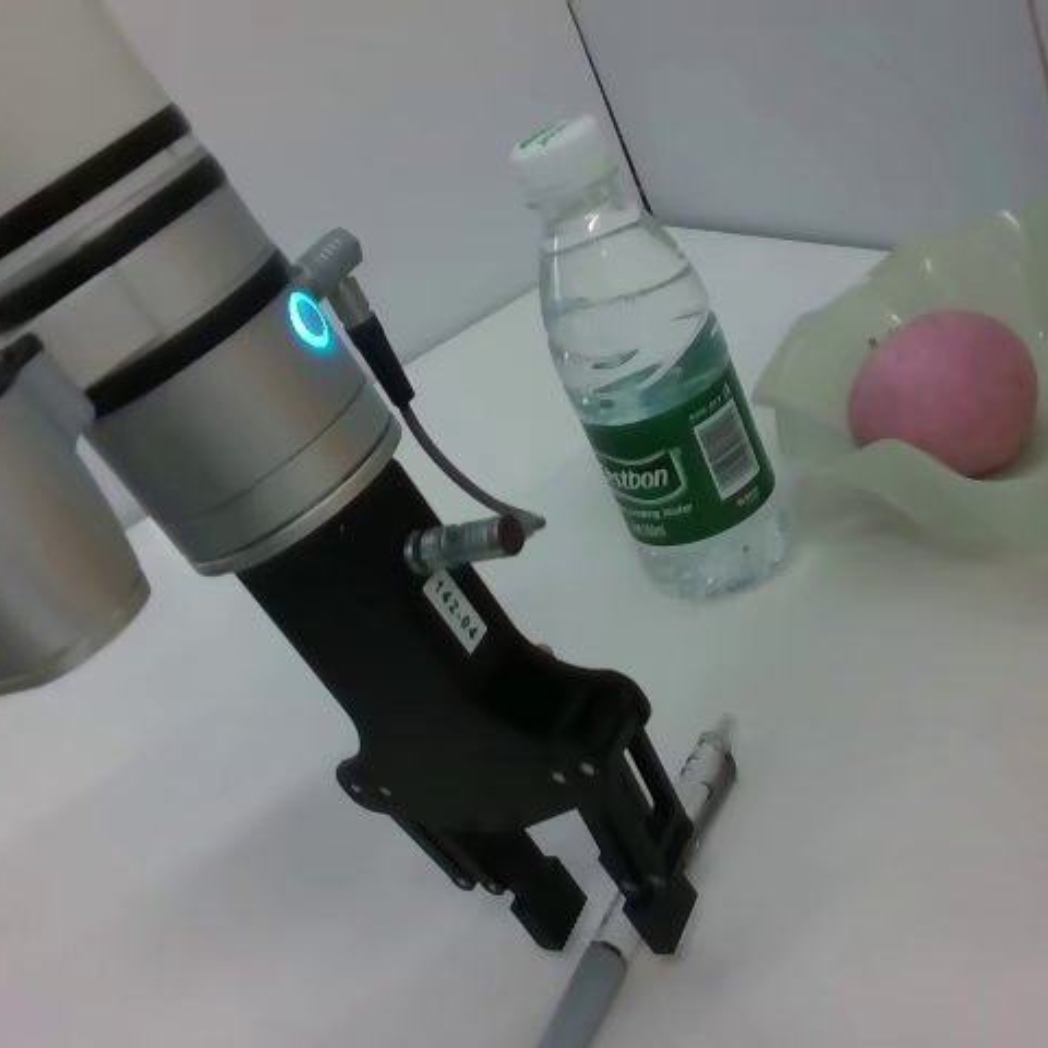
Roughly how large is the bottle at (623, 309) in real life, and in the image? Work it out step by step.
Physical span ≈ 18.1 cm
Edge pixels: (552, 127), (733, 591)
Span in pixels = √((733 − 552)² + (591 − 127)²) = 498 px
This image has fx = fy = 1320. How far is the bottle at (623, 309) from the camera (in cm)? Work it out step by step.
Depth = focal length × physical span ÷ span in pixels = 1320 × 18.1 ÷ 498 = 48.0 cm
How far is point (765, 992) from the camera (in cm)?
34.3
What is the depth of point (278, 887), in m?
0.46
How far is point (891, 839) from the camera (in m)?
0.37
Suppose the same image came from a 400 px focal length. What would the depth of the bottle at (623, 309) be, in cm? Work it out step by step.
Depth = focal length × physical span ÷ span in pixels = 400 × 18.1 ÷ 498 = 14.5 cm
